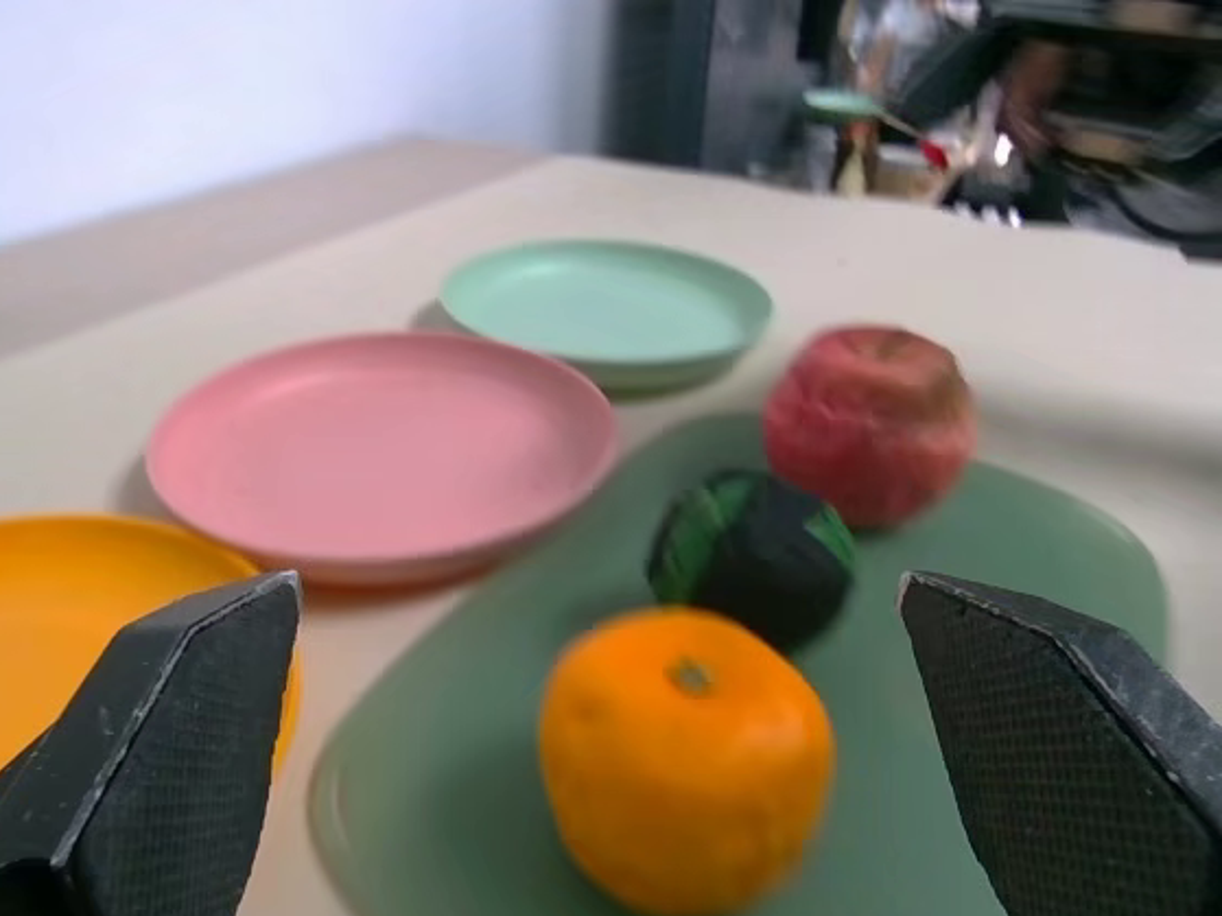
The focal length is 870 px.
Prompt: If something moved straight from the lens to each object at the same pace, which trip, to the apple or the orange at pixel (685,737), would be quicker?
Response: the orange

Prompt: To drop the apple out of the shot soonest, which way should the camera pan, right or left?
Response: left

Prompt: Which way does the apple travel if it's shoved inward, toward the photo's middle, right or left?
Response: left

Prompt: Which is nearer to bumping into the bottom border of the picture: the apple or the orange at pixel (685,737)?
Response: the orange

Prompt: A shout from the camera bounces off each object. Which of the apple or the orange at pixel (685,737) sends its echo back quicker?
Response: the orange

